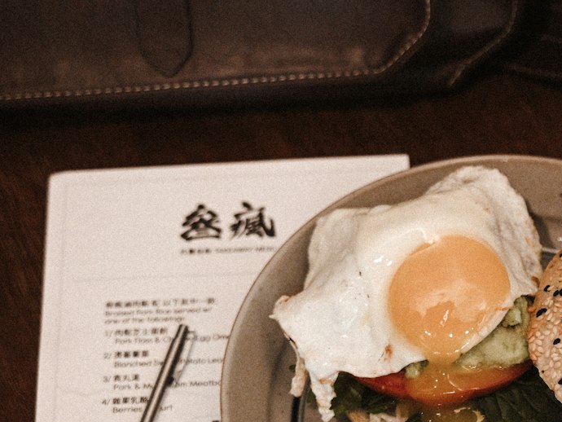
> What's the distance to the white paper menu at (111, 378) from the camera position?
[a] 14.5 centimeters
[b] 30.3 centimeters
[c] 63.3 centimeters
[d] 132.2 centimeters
c
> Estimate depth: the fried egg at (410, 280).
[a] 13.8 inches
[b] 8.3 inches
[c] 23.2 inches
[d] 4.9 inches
c
